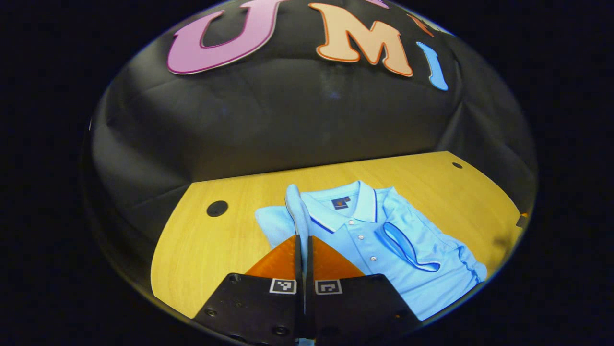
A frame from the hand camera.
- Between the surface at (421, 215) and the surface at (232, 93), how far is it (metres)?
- 0.483 m.
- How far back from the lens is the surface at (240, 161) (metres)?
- 0.371 m.
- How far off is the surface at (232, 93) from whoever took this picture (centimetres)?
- 26.2 cm.
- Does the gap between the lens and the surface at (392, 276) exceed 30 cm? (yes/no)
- No.
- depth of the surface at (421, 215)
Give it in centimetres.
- 22.7 cm.
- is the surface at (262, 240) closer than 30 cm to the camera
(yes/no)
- Yes.
